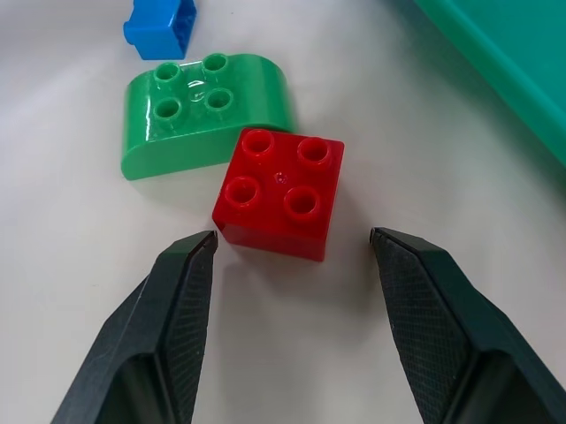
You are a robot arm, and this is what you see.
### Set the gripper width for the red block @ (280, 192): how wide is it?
30 mm

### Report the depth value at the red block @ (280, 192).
94 mm

